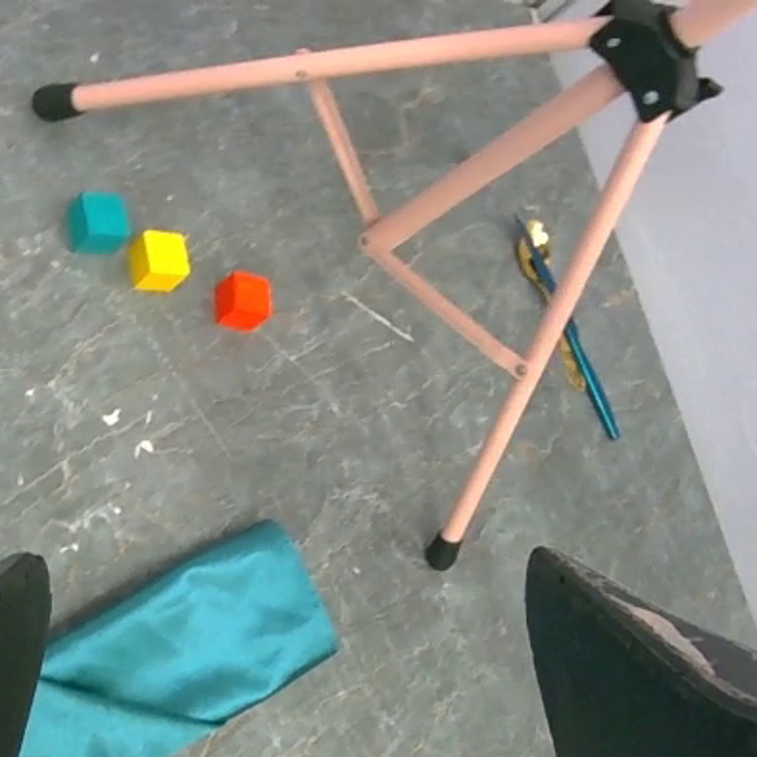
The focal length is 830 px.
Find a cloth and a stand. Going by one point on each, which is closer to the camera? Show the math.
Cloth: pixel (221, 633), depth ≈ 44.3 cm
Stand: pixel (644, 37), depth ≈ 37.9 cm
Depths: 37.9 < 44.3
Answer: stand
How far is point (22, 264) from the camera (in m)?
0.448
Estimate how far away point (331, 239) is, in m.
0.593
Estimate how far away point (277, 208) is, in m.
0.569
